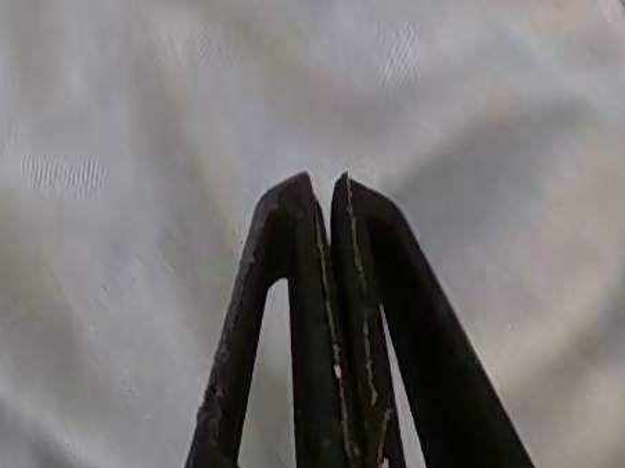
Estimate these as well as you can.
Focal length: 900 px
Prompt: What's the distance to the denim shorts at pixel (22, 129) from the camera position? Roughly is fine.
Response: It's 197 millimeters away.

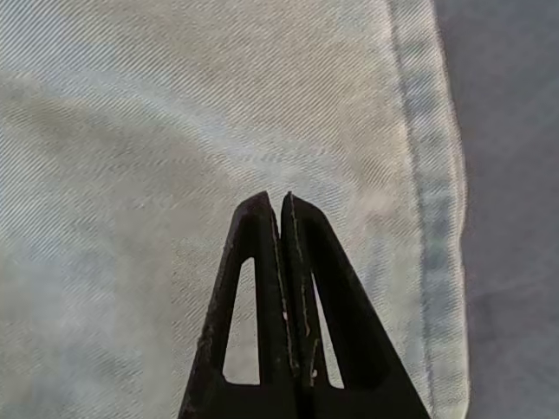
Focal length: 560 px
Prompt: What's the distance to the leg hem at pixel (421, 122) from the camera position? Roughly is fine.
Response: It's 217 millimeters away.

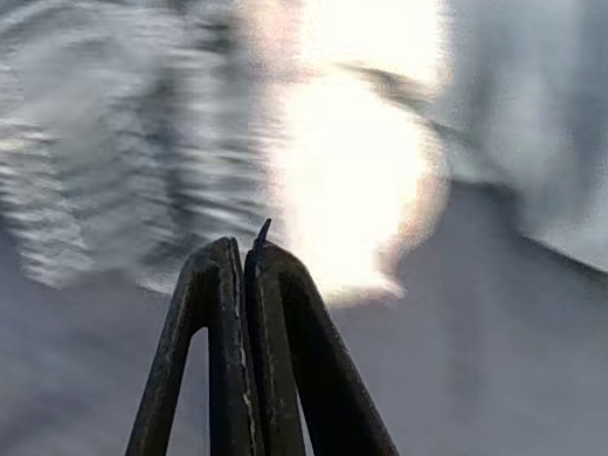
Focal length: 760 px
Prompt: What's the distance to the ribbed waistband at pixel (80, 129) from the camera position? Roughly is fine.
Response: It's 194 millimeters away.

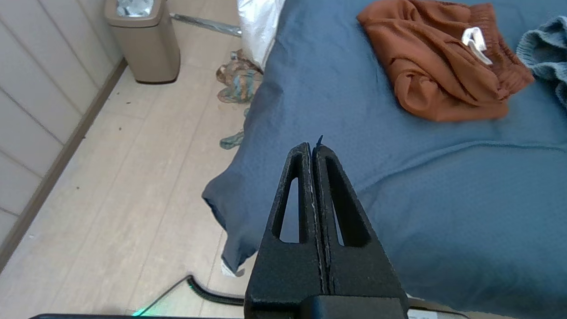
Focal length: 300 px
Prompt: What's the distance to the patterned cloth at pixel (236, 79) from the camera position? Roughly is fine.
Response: It's 1118 millimeters away.

